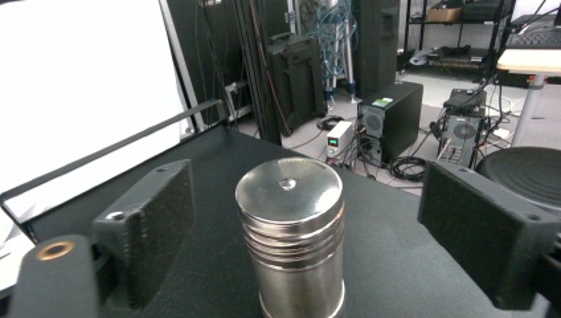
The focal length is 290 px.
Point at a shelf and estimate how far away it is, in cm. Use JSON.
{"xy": [478, 54], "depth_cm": 233.5}
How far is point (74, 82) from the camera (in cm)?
138.9
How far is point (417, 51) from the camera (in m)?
2.79
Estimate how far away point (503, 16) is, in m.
2.10
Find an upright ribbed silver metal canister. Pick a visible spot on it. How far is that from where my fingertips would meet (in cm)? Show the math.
Where the fingertips would meet: at (303, 175), depth ≈ 11.2 cm
Upright ribbed silver metal canister: at (291, 232), depth ≈ 9.5 cm
Ahead = object depth − fingertip depth = 9.5 − 11.2 = -1.7 cm
Right of the fingertips ≈ -0.5 cm
Down from the fingertips ≈ 1.8 cm
Total distance = √(ahead² + right² + down²) = √((-1.7)² + (-0.5)² + 1.8²) = 2.5 cm
